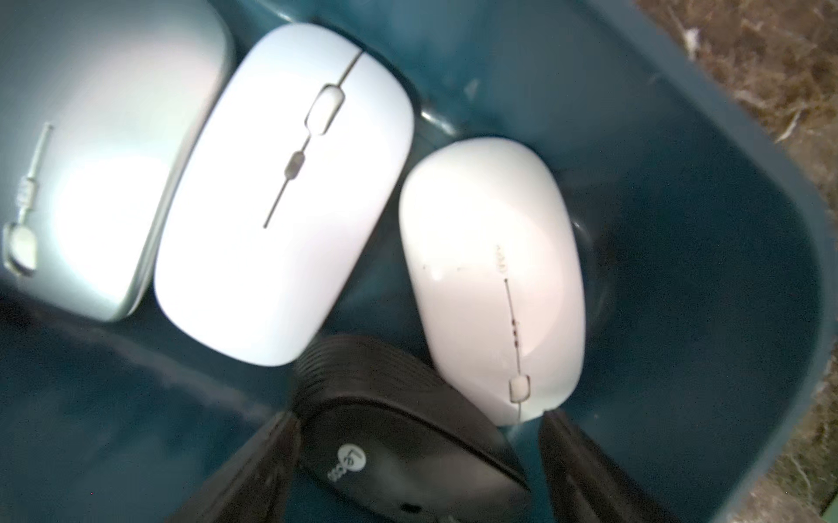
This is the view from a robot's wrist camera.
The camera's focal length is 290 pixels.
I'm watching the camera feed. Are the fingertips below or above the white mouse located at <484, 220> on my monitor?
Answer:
In the 2D image, the fingertips are below the white mouse located at <484, 220>.
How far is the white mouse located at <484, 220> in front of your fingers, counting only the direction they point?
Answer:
Approximately 27 mm.
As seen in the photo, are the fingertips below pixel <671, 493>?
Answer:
No.
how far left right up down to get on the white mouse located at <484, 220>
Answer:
I'd say 21 mm right and 57 mm up.
